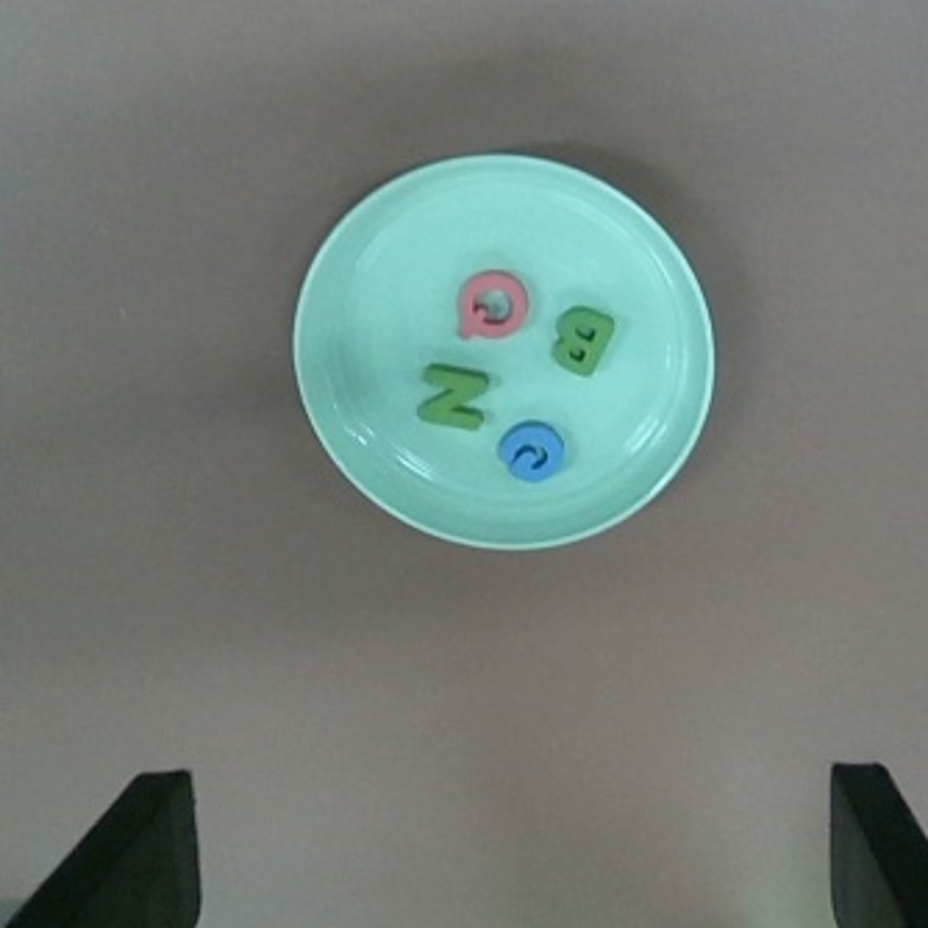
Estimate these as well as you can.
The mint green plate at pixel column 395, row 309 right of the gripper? No
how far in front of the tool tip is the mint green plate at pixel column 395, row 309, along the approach About 370 mm
